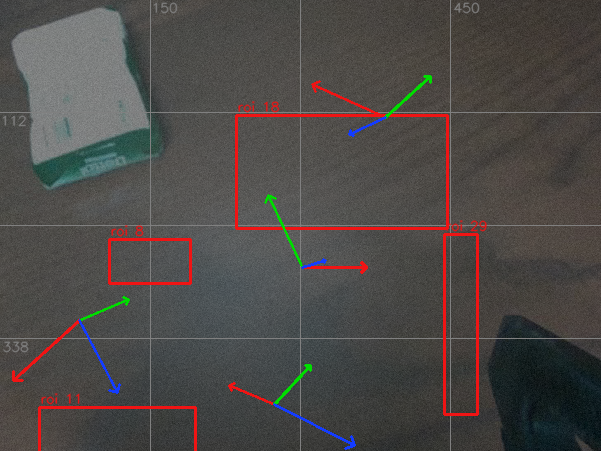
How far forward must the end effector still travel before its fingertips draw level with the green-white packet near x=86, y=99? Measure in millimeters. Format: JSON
{"result_mm": 161}
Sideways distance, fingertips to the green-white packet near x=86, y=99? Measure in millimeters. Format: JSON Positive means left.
{"left_mm": 65}
